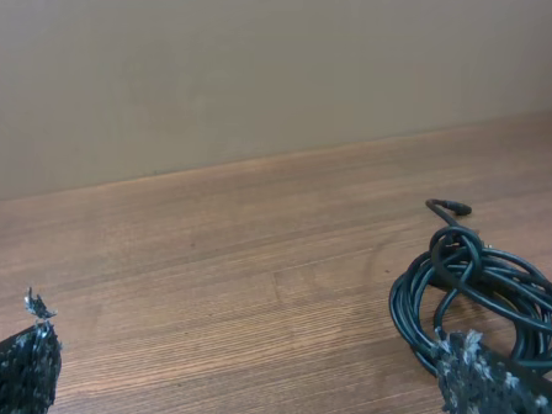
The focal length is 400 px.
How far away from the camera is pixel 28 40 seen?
0.488 m

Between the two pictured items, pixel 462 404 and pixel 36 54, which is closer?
pixel 462 404

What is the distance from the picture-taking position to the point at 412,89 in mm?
635

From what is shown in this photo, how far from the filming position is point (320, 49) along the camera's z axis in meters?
0.576

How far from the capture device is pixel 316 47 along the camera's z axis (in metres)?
0.573

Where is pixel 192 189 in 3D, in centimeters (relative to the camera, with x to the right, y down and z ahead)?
(-11.7, -2.5, 55.5)

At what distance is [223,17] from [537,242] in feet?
1.482

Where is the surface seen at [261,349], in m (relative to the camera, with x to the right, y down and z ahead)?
(-0.011, 0.110, 0.309)

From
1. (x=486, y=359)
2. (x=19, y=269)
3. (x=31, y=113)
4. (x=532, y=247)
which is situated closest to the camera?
(x=486, y=359)

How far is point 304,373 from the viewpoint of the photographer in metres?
0.287

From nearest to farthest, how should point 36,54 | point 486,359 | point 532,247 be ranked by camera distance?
point 486,359
point 532,247
point 36,54

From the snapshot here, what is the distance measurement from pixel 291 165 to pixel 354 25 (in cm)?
21.6

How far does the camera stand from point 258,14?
1.758ft

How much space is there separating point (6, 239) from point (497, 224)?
1.868 ft

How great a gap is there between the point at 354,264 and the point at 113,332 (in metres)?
0.226

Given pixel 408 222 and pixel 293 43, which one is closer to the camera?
pixel 408 222

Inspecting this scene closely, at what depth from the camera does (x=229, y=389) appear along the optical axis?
28.0 centimetres

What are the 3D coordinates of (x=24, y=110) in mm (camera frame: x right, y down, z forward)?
(-345, -132, 526)

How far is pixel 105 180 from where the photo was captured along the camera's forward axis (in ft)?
1.960

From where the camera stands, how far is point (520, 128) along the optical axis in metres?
0.647

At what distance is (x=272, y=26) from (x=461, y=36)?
11.41 inches

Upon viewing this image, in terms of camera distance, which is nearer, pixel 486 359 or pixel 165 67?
pixel 486 359

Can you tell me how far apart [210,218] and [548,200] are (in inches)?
15.24
